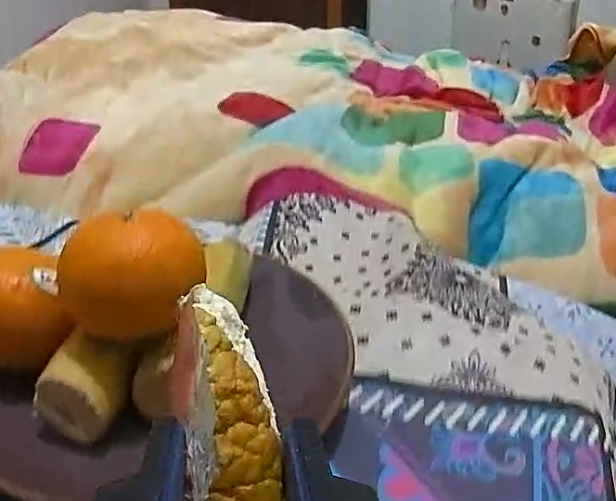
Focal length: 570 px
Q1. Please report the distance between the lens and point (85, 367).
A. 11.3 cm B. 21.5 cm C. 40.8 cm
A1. B

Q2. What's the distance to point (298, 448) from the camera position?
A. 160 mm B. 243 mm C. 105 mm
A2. C

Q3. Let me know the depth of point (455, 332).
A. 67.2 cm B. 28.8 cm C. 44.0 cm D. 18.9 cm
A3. B

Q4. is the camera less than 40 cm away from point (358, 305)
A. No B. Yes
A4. B

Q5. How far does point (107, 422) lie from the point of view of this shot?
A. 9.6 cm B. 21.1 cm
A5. B

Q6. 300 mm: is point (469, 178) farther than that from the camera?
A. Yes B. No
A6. A

